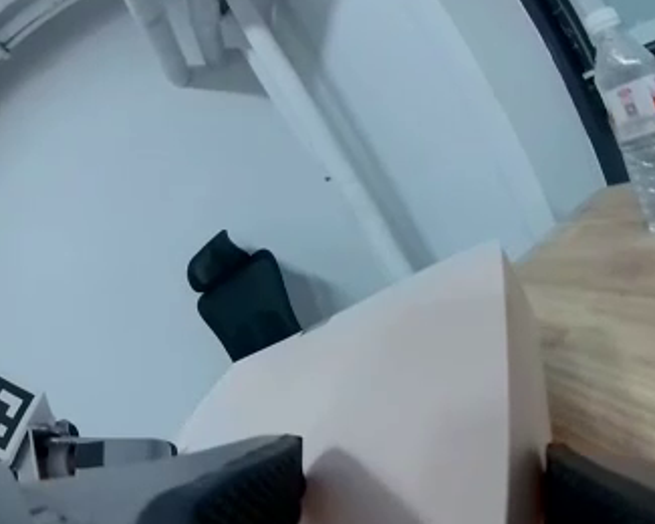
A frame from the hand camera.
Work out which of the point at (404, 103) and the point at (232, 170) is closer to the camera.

point at (404, 103)

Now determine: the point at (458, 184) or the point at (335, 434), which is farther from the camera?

point at (458, 184)

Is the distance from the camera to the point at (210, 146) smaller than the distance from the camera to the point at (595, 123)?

No

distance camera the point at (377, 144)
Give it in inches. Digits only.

48.1

